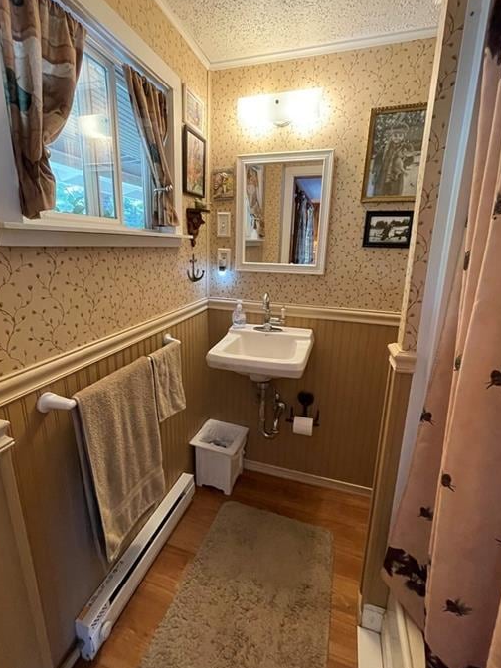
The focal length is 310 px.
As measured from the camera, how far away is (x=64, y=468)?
101 centimetres

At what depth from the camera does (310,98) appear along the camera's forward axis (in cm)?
154

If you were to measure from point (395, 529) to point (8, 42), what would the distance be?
1691mm

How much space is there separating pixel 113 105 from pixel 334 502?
2.31 metres

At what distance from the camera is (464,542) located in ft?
2.17

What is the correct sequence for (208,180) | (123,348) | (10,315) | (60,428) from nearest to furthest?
(10,315) < (60,428) < (123,348) < (208,180)

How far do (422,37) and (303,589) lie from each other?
2.55m

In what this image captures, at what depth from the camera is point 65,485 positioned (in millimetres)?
1026

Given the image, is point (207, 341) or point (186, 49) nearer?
point (186, 49)

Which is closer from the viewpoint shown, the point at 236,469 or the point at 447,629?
the point at 447,629

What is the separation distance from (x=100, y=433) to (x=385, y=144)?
180cm

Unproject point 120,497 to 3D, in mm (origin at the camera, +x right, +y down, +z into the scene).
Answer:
(-492, 614, 1165)

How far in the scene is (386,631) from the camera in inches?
47.9

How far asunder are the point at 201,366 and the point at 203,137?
4.36ft

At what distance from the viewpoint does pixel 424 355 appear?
975 millimetres

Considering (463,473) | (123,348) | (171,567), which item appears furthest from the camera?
(171,567)

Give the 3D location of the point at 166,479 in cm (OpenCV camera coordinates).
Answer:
(-46, 79, 168)

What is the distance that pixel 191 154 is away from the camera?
5.08ft

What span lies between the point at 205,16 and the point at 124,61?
0.48 m

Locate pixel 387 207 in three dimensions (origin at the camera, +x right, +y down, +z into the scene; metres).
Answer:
(0.70, -0.65, 1.57)

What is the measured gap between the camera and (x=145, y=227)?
1414 millimetres

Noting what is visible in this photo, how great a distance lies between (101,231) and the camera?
1.01 m

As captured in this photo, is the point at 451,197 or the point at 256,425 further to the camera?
the point at 256,425
